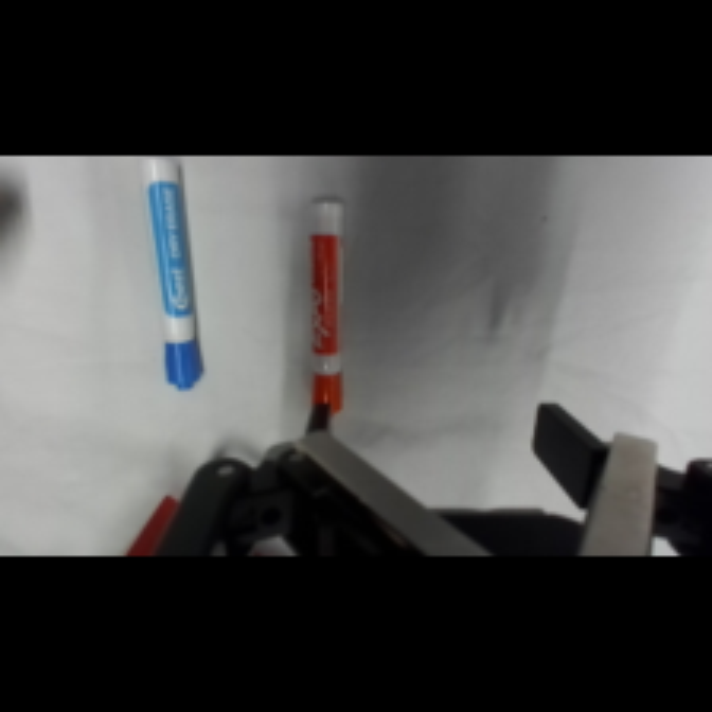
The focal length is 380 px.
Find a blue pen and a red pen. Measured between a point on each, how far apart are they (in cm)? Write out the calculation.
Blue pen: at (173, 278), depth ≈ 20.7 cm
Red pen: at (325, 313), depth ≈ 20.8 cm
Offset in the image plane ≈ 8.4 cm
Depth offset = 20.8 − 20.7 = 0.1 cm
Distance = √(offset in the image plane² + depth offset²) = √(8.4² + 0.1²) = 8.4 cm
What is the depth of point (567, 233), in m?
0.221
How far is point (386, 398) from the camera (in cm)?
24.1
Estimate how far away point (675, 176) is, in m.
0.216
